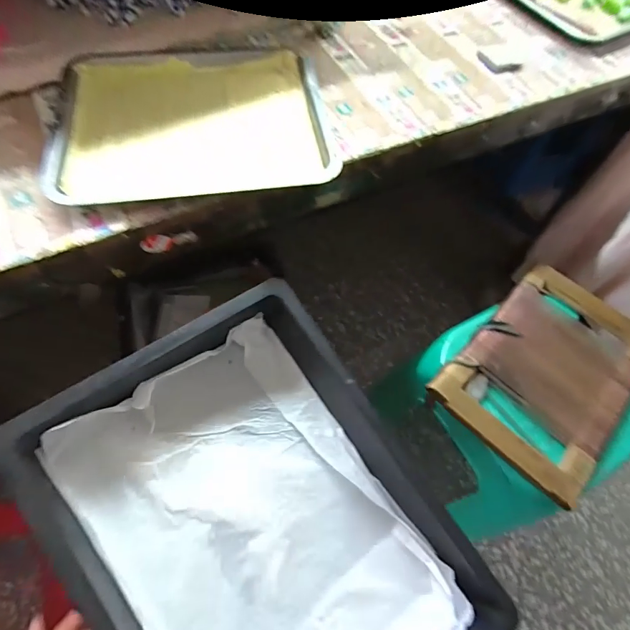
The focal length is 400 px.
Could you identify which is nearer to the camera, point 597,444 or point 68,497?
point 68,497

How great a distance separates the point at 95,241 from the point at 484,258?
1.083 meters

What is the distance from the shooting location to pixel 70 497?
39.1 cm

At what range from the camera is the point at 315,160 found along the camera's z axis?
460 mm

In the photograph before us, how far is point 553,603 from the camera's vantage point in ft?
2.783

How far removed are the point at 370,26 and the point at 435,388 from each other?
0.554 metres

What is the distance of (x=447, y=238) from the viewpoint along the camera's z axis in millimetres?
1207

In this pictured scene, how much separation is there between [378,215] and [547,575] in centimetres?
95.7

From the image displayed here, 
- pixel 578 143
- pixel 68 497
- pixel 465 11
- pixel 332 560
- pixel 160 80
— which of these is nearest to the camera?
pixel 68 497

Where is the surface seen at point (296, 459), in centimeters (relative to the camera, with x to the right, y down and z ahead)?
(-2.3, 17.4, 48.2)

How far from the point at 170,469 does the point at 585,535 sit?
96.6cm

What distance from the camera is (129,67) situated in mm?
514

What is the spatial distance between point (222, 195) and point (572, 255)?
74.3 cm

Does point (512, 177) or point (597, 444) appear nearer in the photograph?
point (597, 444)

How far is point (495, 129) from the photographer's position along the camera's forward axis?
0.563 m

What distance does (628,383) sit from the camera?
584 millimetres

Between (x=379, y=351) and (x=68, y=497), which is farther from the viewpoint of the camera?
(x=379, y=351)

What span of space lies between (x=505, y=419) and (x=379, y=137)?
435 mm

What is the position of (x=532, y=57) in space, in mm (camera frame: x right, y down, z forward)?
(323, -381, 596)

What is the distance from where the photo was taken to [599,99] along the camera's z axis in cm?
61.0

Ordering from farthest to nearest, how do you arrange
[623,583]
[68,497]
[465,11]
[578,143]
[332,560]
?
[578,143]
[623,583]
[465,11]
[332,560]
[68,497]

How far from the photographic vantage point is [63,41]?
0.531 meters

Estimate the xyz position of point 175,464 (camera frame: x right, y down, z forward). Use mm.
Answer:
(-152, 163, 438)
